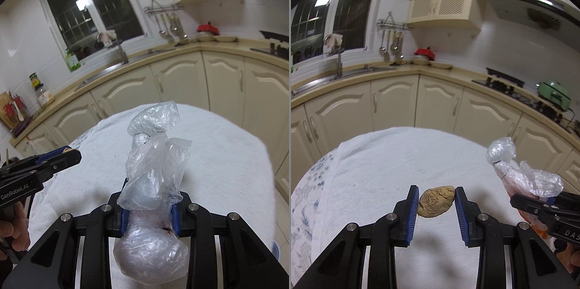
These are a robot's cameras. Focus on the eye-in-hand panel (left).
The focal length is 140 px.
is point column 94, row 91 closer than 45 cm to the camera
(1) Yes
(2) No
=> (2) No
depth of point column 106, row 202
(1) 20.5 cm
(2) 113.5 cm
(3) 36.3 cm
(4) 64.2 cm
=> (1) 20.5 cm
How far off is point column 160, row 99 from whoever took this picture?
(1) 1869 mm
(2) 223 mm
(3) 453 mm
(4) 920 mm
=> (4) 920 mm
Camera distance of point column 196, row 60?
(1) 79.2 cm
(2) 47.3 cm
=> (1) 79.2 cm
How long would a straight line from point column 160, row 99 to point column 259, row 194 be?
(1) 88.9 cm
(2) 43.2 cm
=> (1) 88.9 cm
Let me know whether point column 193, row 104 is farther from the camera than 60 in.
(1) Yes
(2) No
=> (2) No
